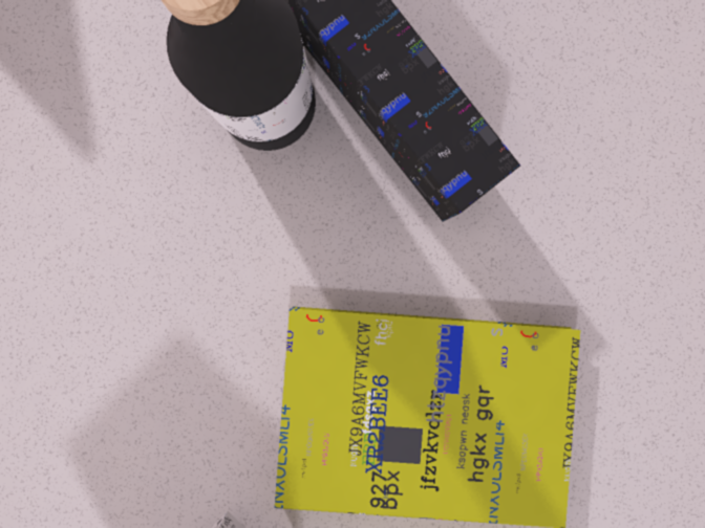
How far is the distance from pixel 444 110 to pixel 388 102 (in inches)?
1.13

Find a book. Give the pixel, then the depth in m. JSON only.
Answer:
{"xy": [427, 417], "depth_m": 0.480}

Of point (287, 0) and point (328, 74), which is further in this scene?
point (328, 74)

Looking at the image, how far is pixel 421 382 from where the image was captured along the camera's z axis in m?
0.480

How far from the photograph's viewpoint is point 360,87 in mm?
417

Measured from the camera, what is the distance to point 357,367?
0.480 m

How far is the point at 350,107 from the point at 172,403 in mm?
214

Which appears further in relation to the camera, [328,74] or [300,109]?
[328,74]

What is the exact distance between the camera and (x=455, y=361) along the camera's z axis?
0.480 meters

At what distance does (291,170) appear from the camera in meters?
0.503

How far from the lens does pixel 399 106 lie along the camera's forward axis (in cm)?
41.3

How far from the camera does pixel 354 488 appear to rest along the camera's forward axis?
1.576 feet

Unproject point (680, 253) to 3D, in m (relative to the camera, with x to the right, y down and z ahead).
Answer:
(0.205, -0.007, 0.502)

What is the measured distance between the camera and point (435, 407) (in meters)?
0.480

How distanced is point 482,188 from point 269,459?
0.716ft

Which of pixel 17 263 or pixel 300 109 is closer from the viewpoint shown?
pixel 300 109

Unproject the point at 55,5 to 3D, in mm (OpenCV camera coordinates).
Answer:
(-183, -159, 503)

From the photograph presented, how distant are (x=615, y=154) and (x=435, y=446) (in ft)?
0.695
